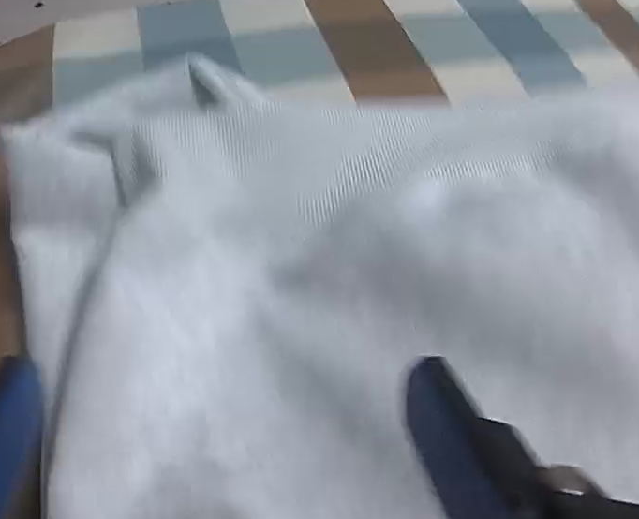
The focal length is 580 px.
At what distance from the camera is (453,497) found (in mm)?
92

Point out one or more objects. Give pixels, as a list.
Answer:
- large light-grey sweatshirt (408,288)

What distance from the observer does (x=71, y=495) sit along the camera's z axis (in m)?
0.170

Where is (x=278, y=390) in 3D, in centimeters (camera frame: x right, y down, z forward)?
(-1.3, 4.5, 19.6)

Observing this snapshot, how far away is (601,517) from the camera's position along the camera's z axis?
0.071m

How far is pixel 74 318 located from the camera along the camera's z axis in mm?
198

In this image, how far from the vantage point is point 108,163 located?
0.233 m

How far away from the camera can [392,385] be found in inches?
8.11

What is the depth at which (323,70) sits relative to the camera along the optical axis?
32.1cm

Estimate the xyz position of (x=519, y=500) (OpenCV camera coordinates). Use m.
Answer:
(0.029, 0.034, 0.075)

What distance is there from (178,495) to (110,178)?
0.130 metres

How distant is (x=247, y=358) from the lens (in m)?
0.201
